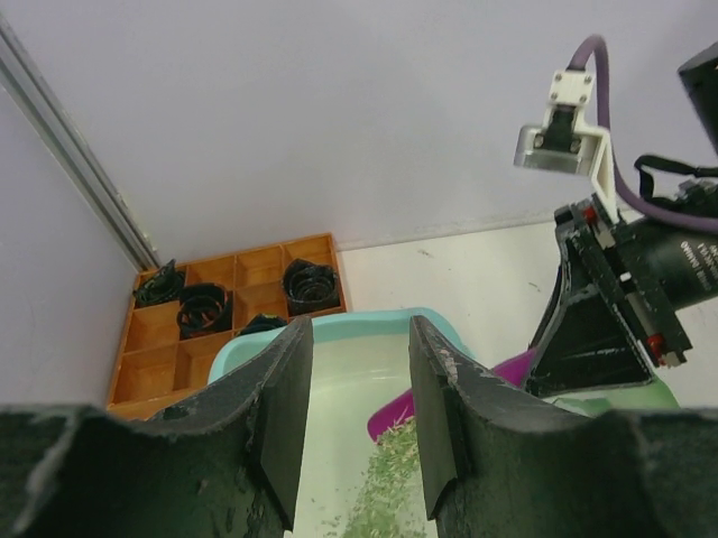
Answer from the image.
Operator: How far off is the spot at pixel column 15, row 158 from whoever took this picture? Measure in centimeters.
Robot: 51.7 cm
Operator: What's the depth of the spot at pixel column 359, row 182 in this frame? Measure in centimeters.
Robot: 70.8 cm
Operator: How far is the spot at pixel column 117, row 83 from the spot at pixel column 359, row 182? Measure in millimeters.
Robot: 359 mm
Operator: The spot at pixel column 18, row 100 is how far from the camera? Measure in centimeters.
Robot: 52.8 cm
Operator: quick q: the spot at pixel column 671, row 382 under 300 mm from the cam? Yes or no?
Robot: no
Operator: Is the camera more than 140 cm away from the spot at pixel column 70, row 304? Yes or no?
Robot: no
